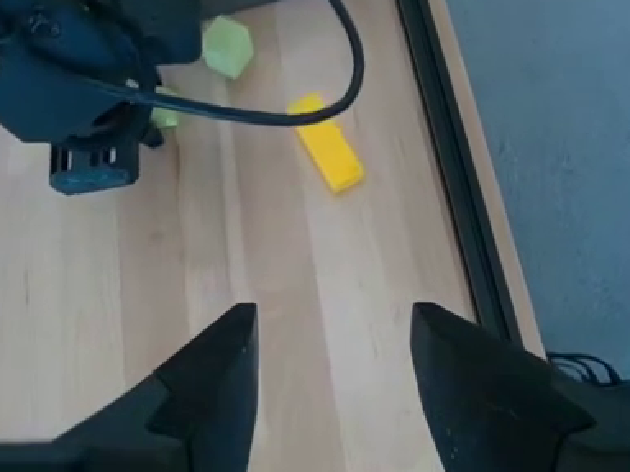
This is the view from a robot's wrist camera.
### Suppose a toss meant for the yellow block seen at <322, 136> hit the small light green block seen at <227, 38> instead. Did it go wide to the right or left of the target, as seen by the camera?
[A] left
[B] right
A

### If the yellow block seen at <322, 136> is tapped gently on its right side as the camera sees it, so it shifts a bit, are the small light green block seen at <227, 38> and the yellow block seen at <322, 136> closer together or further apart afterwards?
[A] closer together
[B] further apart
A

